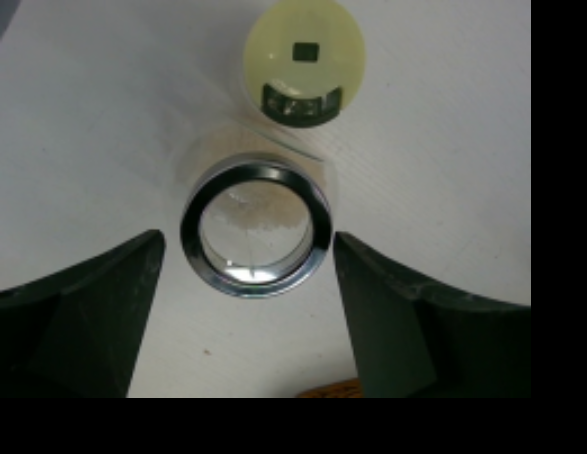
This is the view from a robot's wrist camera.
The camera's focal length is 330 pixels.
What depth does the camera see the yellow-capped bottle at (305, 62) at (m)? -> Approximately 0.121m.
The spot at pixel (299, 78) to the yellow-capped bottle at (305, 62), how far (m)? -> Approximately 0.006m.
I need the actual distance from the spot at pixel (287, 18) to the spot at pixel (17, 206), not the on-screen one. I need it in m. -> Approximately 0.238m.
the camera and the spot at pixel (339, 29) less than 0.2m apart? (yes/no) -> Yes.
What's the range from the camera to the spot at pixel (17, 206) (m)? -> Approximately 0.240m.
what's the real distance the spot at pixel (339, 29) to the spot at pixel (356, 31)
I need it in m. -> Approximately 0.007m.
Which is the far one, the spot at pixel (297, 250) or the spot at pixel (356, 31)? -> The spot at pixel (297, 250).
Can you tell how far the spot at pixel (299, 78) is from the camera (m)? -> Approximately 0.123m.
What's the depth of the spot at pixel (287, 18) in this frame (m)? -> Approximately 0.115m.
